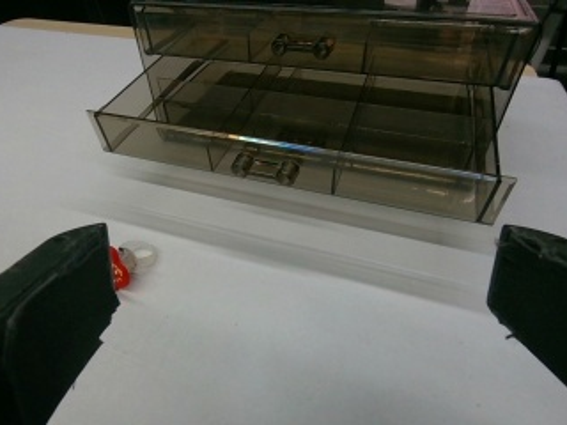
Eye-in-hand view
i need the depth for point column 291, row 266
Give it in mm. Leave out the unit.
216

Of point column 98, row 147 and point column 475, row 52, which has the smaller depth?
point column 475, row 52

depth from camera for point column 511, row 107
Give it in mm. Leave out the unit.
361

Range to point column 316, row 151 in mm? Leave out the unit.
192

If you stretched a string from point column 215, row 358 straight to point column 433, row 300, how long would it be in mm? Leave out the unit.
114

How far from point column 511, row 107 is point column 316, row 151 in mm? Leave out the unit.
264

